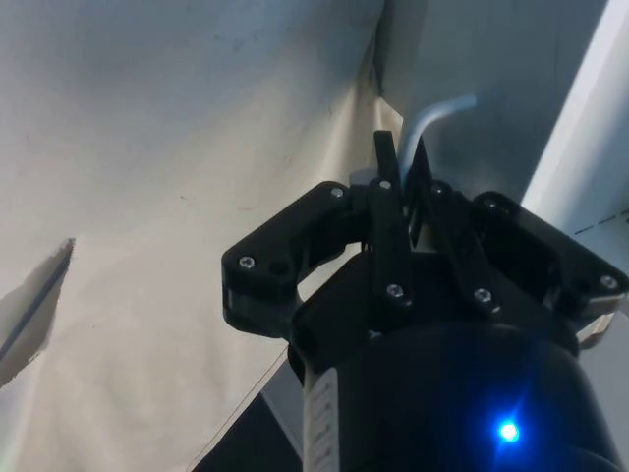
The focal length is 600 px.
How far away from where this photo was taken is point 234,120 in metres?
0.525

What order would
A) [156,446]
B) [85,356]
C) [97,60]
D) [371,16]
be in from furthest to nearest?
1. [156,446]
2. [85,356]
3. [371,16]
4. [97,60]

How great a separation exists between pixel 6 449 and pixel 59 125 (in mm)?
348

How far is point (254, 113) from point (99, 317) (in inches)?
10.24

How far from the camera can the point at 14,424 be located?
58.5 centimetres

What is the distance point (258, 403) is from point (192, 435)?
0.808 m

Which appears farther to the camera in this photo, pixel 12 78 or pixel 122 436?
pixel 122 436

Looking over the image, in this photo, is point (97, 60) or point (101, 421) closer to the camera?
point (97, 60)

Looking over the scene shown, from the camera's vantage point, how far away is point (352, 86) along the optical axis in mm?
568

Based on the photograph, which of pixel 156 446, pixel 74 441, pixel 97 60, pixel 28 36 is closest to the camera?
pixel 28 36

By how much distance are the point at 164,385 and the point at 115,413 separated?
6.5 centimetres

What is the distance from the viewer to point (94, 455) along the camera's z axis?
2.531 ft

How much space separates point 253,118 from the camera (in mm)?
535

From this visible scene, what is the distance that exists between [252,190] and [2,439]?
1.130 ft

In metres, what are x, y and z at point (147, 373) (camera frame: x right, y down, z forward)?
(-0.201, 0.151, 0.717)

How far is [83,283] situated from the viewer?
550 millimetres

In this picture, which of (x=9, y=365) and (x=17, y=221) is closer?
(x=17, y=221)

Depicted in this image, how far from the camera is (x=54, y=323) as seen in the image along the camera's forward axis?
539mm

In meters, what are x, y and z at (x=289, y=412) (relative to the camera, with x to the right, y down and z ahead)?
(-0.074, 0.454, 1.639)

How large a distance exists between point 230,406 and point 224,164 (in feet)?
1.509

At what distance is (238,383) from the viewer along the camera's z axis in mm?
857

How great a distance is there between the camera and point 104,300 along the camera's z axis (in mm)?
590

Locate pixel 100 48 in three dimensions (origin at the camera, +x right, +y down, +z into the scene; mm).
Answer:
(-151, -138, 421)
